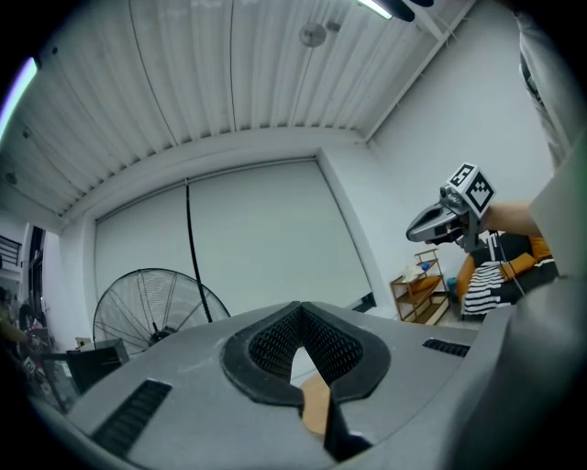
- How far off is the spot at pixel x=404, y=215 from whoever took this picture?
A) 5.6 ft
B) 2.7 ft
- A
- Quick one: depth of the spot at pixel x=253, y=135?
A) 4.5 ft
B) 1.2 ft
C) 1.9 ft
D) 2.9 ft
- A
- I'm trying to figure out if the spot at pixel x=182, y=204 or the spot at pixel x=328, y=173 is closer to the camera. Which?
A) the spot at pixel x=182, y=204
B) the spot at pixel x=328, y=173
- A
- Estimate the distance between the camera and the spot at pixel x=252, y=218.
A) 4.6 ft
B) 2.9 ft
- A
